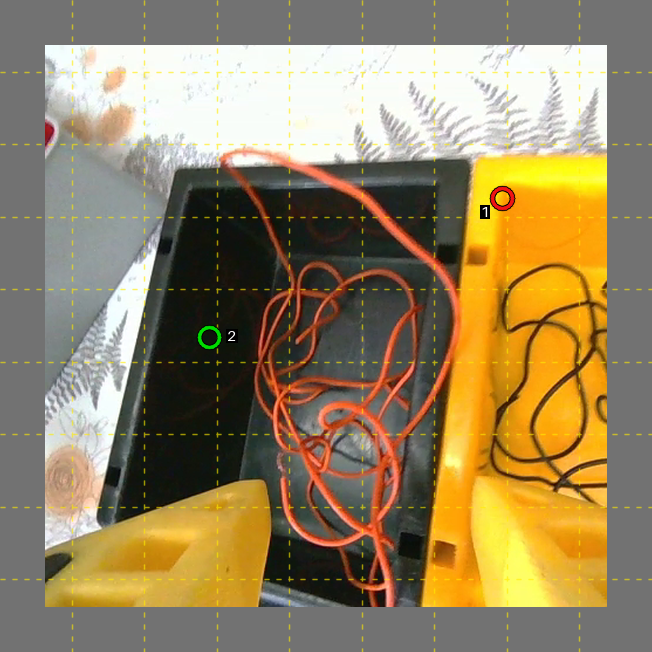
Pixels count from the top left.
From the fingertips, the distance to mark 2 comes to 13.4 cm.
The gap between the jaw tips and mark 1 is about 10.3 cm.
